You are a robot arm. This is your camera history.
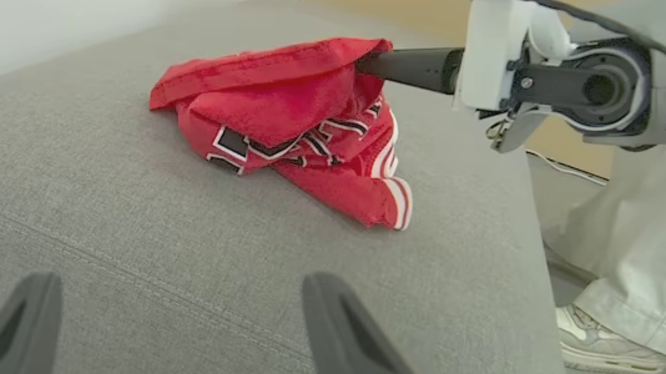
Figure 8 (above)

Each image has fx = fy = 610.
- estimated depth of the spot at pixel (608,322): 40.5 inches
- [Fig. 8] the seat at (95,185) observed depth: 15.5 inches
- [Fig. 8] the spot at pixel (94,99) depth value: 19.3 inches
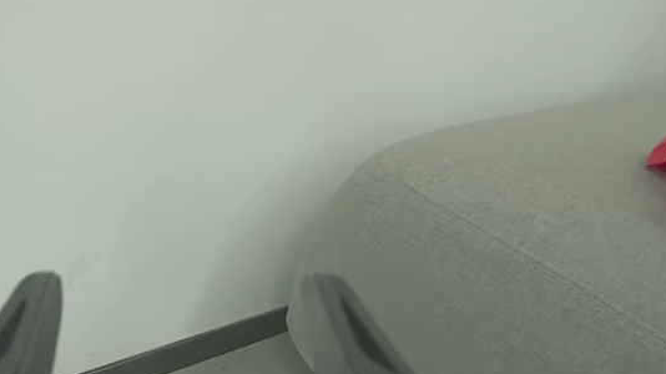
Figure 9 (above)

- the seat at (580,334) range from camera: 17.6 inches
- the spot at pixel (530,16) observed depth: 32.1 inches
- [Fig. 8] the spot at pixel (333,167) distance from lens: 18.0 inches
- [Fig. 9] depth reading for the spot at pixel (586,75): 39.0 inches
